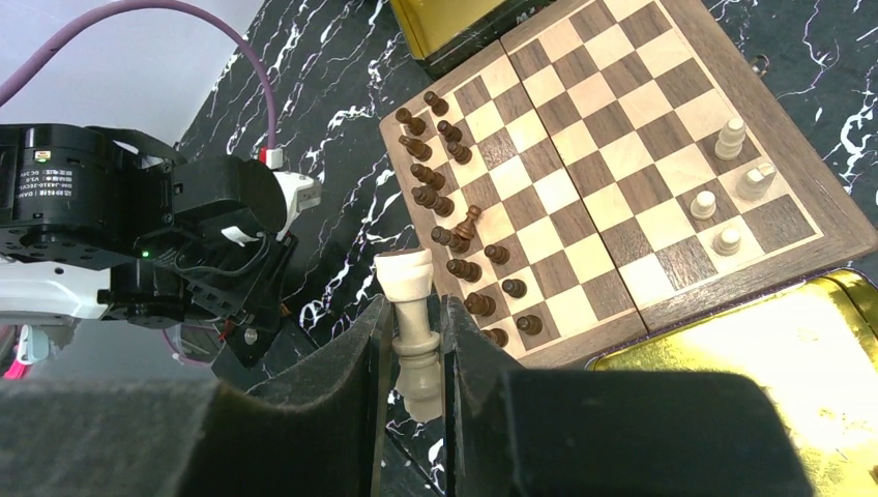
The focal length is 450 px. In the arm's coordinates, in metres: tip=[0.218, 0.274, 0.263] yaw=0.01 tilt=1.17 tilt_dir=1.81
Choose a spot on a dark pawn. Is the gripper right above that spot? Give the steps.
Dark pawn: pixel (528, 323)
Spot straight below the gripper: (416, 306)
Offset right in the image ≈ -0.024 m (as if seen from straight overhead; perspective puts the point's pixel right of the landing spot)
Offset up in the image ≈ 0.011 m (as if seen from straight overhead; perspective puts the point's pixel below the landing spot)
Image right, in the arm's axes = (cos(yaw), sin(yaw)) = (cos(0.01), sin(0.01)) = (1.000, 0.010)
Image up, in the arm's axes = (-sin(yaw), cos(yaw)) = (-0.010, 1.000)
Move = offset right × image right + offset up × image up = -0.024 × (1.000, 0.010) + 0.011 × (-0.010, 1.000) = (-0.024, 0.011) m
Goal = tip + move = (0.218, 0.274) + (-0.024, 0.011) = (0.194, 0.285) m
Distance to move = √((-0.024)² + 0.011²) = 0.026 m
Lined up (within 0.02 m)? 0.026 ≥ 0.02, so no
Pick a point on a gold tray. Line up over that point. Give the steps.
Gold tray: pixel (794, 341)
Spot straight below the gripper: (416, 306)
Offset right in the image ≈ 0.145 m
Offset up in the image ≈ -0.006 m
Image right, in the arm's axes = (cos(yaw), sin(yaw)) = (cos(0.01), sin(0.01)) = (1.000, 0.010)
Image up, in the arm's axes = (-sin(yaw), cos(yaw)) = (-0.010, 1.000)
Move = offset right × image right + offset up × image up = 0.145 × (1.000, 0.010) + (-0.006) × (-0.010, 1.000) = (0.145, -0.005) m
Goal = tip + move = (0.218, 0.274) + (0.145, -0.005) = (0.363, 0.269) m
Distance to move = √(0.145² + (-0.005)²) = 0.145 m
Lined up to begin with (within 0.02 m)? 0.145 ≥ 0.02, so no
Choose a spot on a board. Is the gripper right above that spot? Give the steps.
Board: pixel (514, 180)
Spot straight below the gripper: (416, 306)
Offset right in the image ≈ -0.032 m (as if seen from straight overhead; perspective puts the point's pixel right of the landing spot)
Offset up in the image ≈ 0.132 m
Image right, in the arm's axes = (cos(yaw), sin(yaw)) = (cos(0.01), sin(0.01)) = (1.000, 0.010)
Image up, in the arm's axes = (-sin(yaw), cos(yaw)) = (-0.010, 1.000)
Move = offset right × image right + offset up × image up = -0.032 × (1.000, 0.010) + 0.132 × (-0.010, 1.000) = (-0.033, 0.132) m
Goal = tip + move = (0.218, 0.274) + (-0.033, 0.132) = (0.185, 0.406) m
Distance to move = √((-0.033)² + 0.132²) = 0.136 m
Lined up (within 0.02 m)? 0.136 ≥ 0.02, so no
